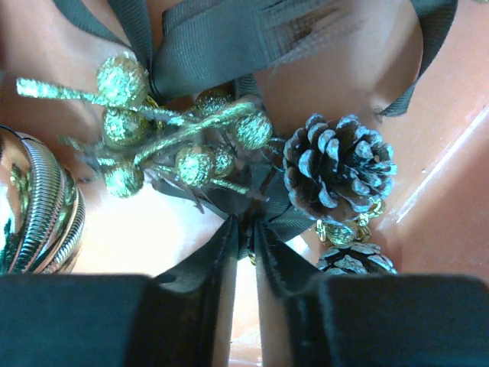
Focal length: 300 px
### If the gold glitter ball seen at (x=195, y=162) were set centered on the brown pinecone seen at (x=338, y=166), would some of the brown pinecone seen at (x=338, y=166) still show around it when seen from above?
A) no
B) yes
B

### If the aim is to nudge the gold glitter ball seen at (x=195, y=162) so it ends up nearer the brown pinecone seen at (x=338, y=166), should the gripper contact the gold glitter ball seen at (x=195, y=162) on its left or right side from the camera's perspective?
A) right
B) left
B

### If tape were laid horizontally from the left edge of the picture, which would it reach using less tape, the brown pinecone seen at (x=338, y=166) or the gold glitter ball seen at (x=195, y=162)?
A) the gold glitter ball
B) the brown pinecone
A

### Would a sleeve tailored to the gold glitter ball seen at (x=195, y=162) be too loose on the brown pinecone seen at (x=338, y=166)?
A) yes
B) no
B

